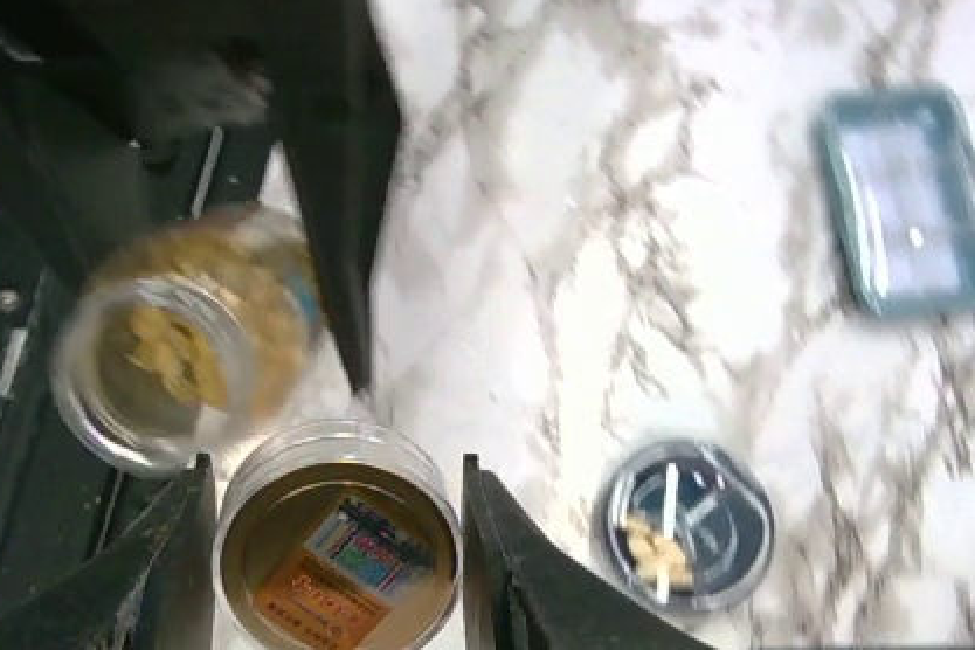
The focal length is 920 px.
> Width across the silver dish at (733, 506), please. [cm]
7.7
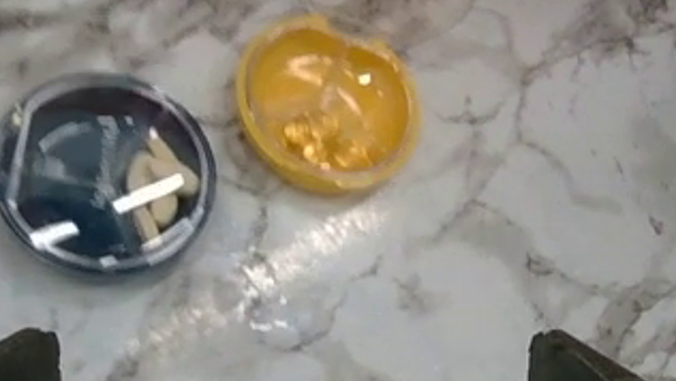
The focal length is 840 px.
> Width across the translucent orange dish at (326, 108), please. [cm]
7.3
